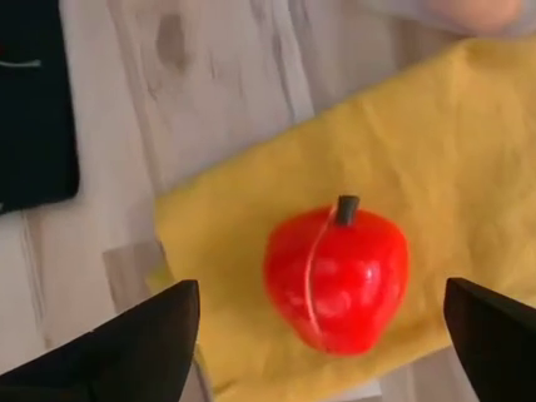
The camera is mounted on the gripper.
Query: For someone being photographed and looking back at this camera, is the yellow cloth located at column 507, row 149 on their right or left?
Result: left
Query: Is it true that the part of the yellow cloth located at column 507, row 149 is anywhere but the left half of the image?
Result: yes
